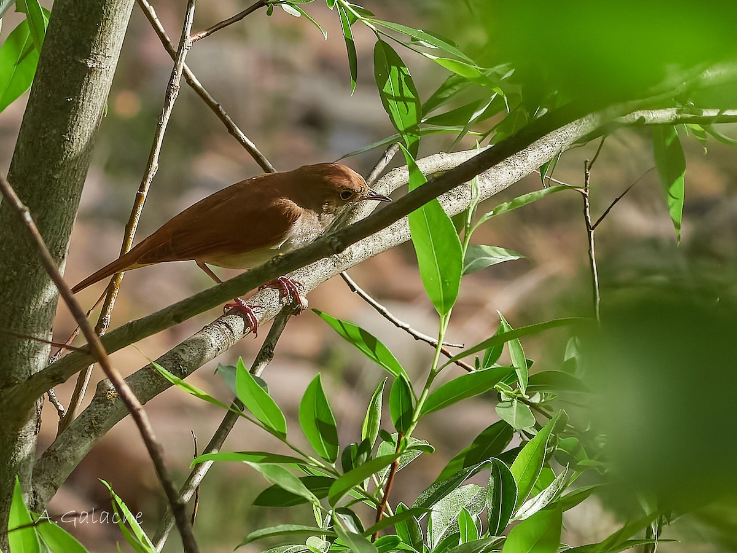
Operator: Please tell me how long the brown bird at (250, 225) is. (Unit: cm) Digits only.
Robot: 16
